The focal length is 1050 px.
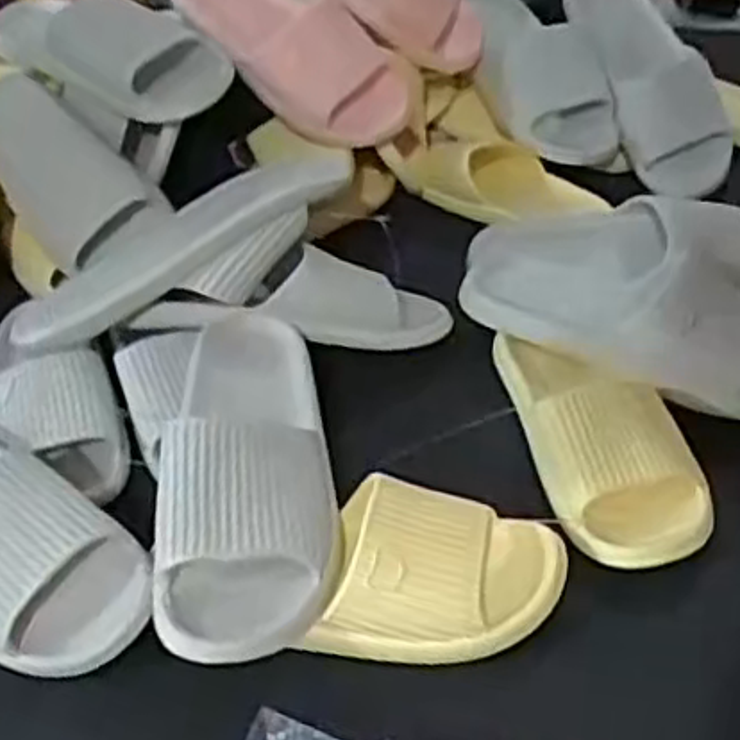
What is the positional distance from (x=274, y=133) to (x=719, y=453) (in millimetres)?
556

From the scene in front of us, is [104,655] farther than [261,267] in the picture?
No

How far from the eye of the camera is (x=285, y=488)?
0.682m

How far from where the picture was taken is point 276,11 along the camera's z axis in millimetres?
1038

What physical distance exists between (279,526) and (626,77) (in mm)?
645

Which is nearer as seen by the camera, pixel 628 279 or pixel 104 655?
pixel 104 655

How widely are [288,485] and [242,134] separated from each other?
1.728 feet

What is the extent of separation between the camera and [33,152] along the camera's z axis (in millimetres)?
1040

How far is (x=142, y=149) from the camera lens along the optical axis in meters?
1.062

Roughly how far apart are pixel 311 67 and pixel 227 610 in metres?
0.620

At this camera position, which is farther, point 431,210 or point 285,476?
point 431,210

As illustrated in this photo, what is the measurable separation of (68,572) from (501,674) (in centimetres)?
28.2

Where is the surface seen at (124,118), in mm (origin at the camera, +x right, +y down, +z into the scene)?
(-233, -238, 992)

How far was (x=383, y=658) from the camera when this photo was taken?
2.128 ft

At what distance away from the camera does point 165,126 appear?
3.162ft

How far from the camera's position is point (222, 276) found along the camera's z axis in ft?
2.909

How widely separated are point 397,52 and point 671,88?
0.936 ft

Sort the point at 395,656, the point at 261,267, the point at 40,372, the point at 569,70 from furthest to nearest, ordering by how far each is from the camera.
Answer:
the point at 569,70 → the point at 261,267 → the point at 40,372 → the point at 395,656

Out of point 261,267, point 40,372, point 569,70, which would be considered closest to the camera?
point 40,372

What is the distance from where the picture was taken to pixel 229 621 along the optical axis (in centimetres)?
65.3

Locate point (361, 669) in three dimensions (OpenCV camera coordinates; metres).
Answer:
(-0.005, 0.185, 0.651)

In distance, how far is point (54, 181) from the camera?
40.81 inches

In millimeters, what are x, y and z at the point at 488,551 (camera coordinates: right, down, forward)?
(77, 117, 678)
